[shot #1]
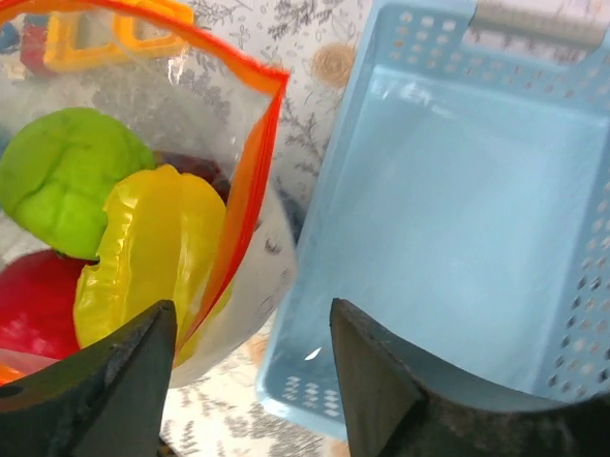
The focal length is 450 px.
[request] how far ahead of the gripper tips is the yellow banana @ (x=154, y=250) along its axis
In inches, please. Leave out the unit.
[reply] 1.2
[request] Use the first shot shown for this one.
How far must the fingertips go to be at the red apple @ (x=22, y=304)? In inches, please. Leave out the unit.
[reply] 4.6
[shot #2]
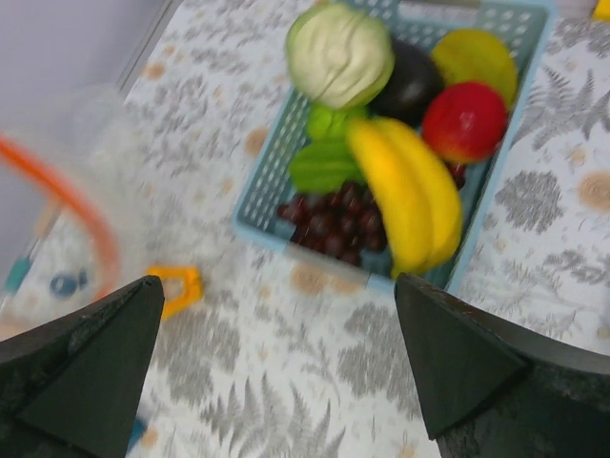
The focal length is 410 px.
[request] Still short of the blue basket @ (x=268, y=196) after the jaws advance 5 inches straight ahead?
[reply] yes
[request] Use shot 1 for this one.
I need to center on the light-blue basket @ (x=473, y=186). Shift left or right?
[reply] right
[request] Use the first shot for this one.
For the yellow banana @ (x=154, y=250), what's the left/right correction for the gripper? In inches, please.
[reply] left 1.5
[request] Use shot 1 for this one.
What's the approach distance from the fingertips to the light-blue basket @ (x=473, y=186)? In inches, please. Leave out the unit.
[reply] 7.5
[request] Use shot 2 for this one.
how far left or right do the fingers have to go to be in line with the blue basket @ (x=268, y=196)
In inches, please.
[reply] left 0.5
